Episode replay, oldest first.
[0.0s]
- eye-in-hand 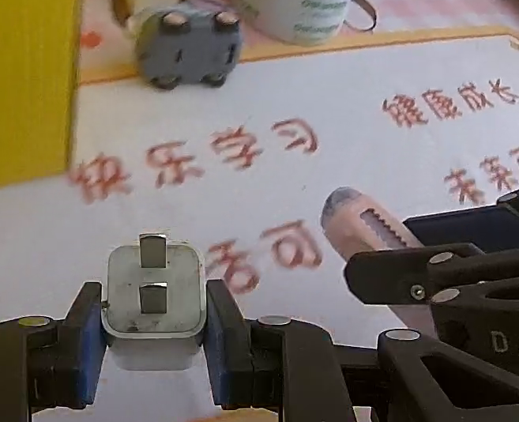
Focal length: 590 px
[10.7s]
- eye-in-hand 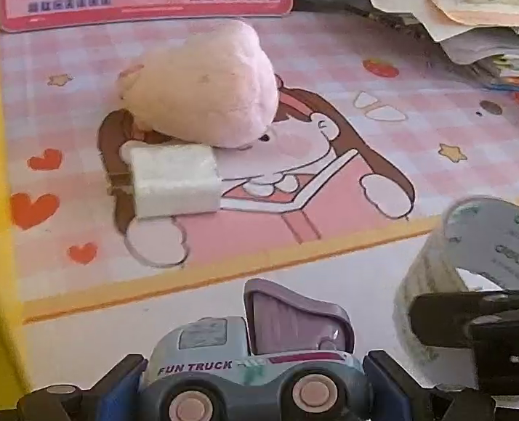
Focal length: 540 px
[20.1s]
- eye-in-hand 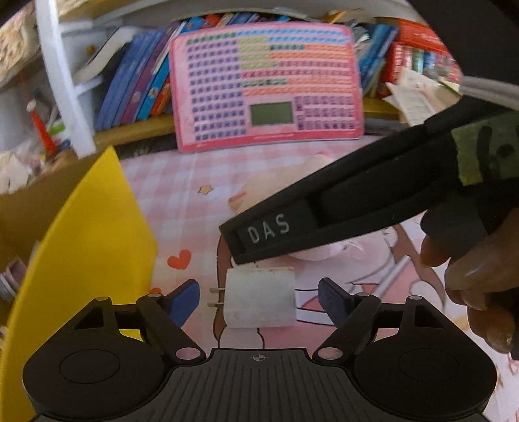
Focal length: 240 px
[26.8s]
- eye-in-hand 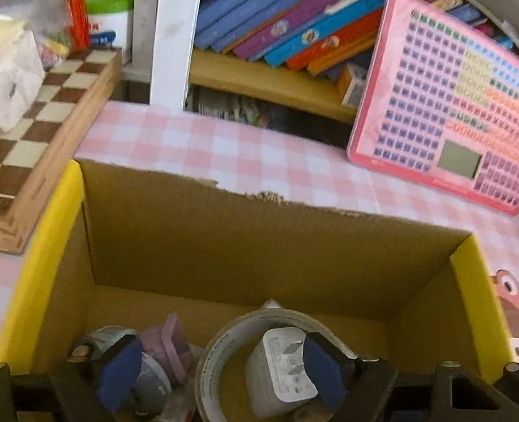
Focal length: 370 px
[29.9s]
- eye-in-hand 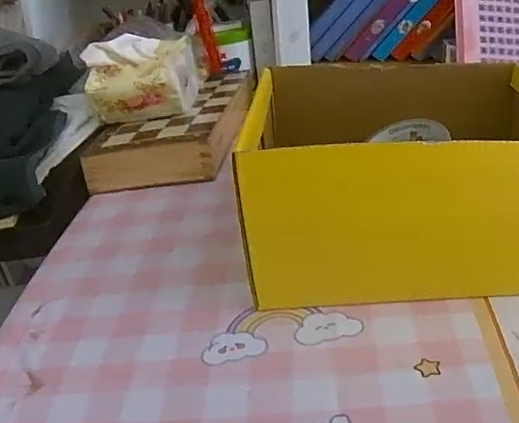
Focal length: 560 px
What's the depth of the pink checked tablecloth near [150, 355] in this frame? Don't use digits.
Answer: Thirty-six centimetres.
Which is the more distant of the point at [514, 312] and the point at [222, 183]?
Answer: The point at [222, 183].
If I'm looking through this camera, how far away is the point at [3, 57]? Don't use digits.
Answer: Sixty-eight centimetres.
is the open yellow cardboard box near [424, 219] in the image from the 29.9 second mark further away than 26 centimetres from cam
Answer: Yes.
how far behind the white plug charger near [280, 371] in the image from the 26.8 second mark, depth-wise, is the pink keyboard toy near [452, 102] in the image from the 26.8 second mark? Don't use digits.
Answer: Twenty-two centimetres.
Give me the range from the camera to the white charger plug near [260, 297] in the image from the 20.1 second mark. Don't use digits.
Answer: Sixteen centimetres.
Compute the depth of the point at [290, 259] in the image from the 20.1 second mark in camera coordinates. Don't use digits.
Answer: Twenty-one centimetres.
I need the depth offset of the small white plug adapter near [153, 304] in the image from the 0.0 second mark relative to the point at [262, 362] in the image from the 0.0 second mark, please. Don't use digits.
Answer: Three centimetres.
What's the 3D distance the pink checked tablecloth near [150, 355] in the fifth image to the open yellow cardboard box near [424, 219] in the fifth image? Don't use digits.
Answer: Twenty centimetres.
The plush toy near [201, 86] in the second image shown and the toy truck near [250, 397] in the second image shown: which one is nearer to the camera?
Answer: The toy truck.
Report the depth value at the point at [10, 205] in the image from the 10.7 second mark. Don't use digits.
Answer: Thirty-one centimetres.
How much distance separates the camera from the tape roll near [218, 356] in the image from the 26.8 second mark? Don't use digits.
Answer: Nineteen centimetres.
